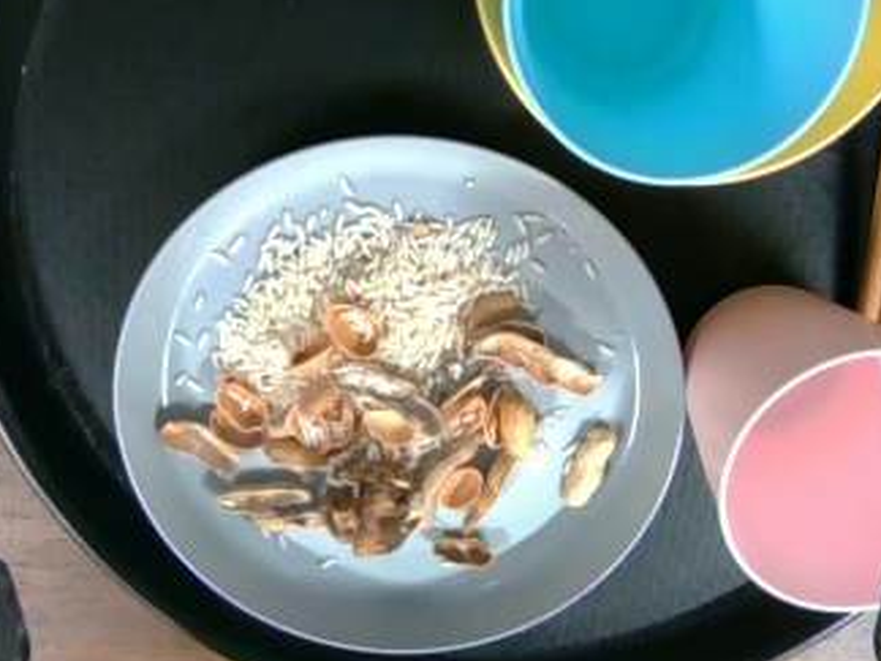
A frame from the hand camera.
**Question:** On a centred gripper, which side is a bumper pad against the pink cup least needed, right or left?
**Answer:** left

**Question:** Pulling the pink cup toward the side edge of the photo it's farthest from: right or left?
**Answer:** left

